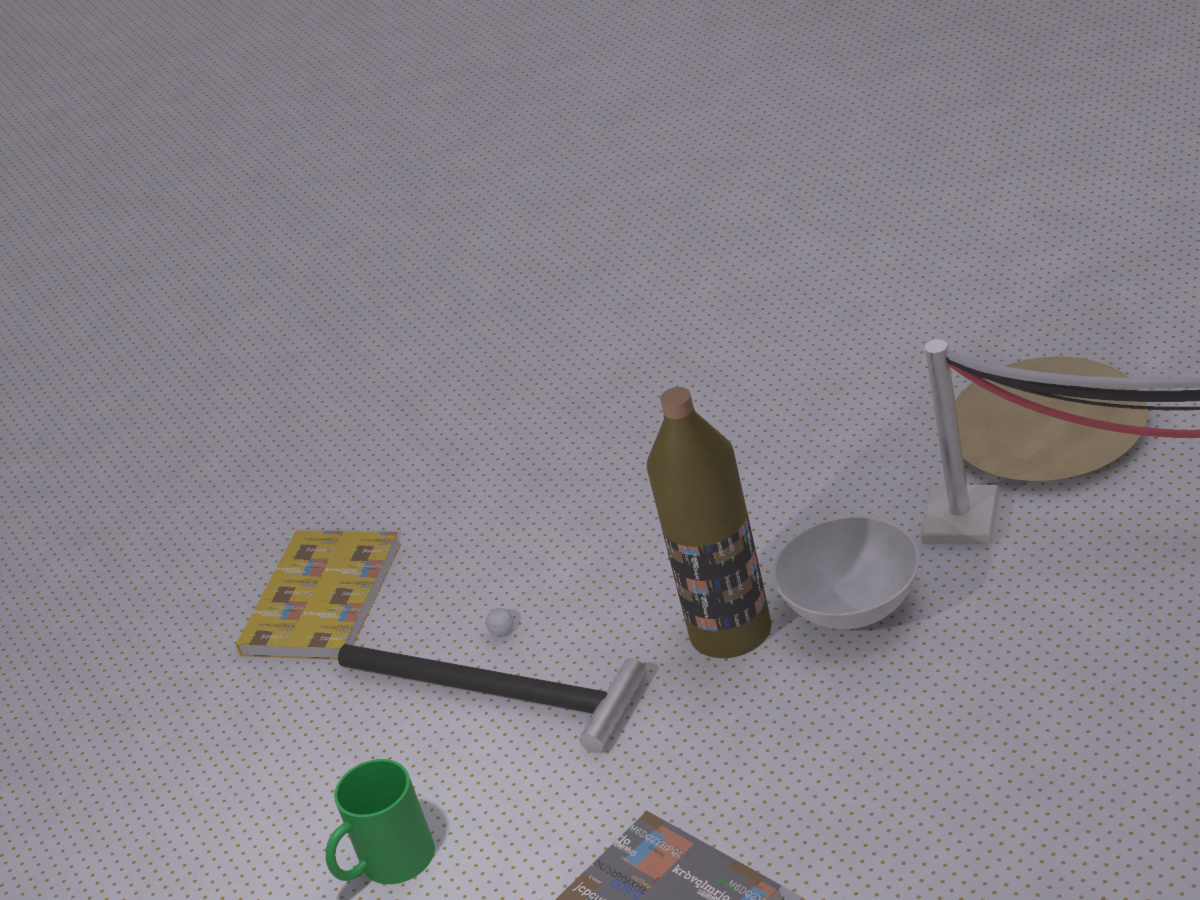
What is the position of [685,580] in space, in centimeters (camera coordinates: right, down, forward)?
(8.6, 13.2, 231.2)

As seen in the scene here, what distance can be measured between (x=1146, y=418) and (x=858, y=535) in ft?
1.169

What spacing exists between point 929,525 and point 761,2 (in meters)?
1.282

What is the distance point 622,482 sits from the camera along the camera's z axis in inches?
103.41

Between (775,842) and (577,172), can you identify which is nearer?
(775,842)

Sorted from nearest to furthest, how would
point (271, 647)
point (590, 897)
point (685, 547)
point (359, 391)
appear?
1. point (590, 897)
2. point (685, 547)
3. point (271, 647)
4. point (359, 391)

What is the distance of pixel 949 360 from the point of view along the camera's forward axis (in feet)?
7.599

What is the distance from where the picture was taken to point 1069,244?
2.810m

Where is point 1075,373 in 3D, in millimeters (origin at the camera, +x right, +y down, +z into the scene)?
(539, -87, 2591)

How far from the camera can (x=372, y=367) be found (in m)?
2.916

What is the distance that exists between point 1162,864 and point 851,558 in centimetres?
51.5

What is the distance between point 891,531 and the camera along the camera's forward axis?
2.393 meters

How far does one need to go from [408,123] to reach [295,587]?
104.7cm

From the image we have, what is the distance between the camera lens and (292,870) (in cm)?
225.7

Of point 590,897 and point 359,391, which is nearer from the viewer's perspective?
point 590,897

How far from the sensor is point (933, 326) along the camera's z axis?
273.6 cm

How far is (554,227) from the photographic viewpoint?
3.087 metres
